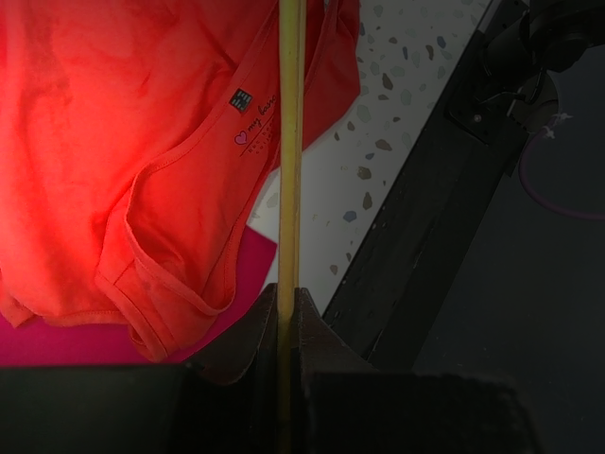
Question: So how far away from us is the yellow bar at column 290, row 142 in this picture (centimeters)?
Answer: 11.6 centimetres

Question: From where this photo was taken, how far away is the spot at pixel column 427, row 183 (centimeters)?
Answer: 41.2 centimetres

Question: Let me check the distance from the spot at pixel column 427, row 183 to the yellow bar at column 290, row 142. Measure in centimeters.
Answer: 32.9 centimetres

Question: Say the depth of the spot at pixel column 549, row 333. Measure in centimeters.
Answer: 43.6 centimetres

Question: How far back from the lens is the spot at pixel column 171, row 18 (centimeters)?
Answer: 33.1 centimetres

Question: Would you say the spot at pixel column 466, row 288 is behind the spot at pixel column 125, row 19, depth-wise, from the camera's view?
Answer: Yep

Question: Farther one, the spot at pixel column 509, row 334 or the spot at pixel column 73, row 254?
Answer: The spot at pixel column 509, row 334

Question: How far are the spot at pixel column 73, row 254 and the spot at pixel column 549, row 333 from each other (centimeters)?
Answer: 50.4 centimetres

